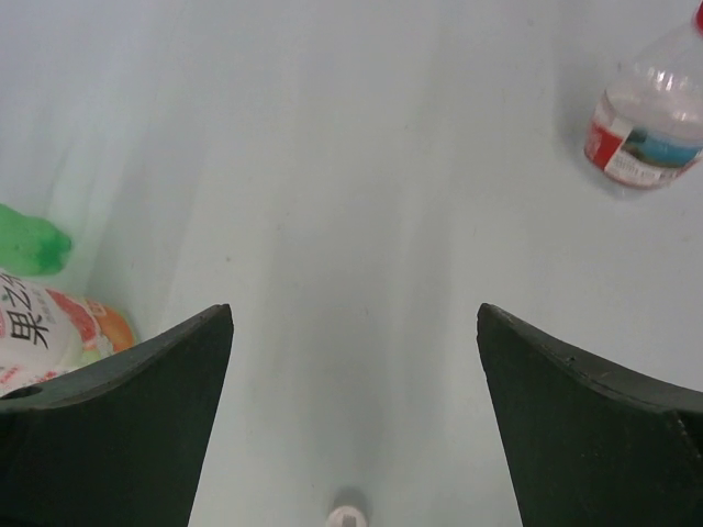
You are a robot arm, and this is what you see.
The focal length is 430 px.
The scene depth at the surface at [261, 306] is thirty-nine centimetres.
In terms of distance to the camera, between the surface at [226, 170] and the surface at [633, 278] the larger belongs to the surface at [226, 170].
Weighing the surface at [333, 232] against the surface at [291, 40] for camera distance, the nearer is the surface at [333, 232].
The distance from the camera to the surface at [398, 506] is thirty-one centimetres.
From the look of it, the surface at [0, 168] is fifty-one centimetres from the camera.
The surface at [398, 506] and the surface at [261, 306] are twenty centimetres apart.
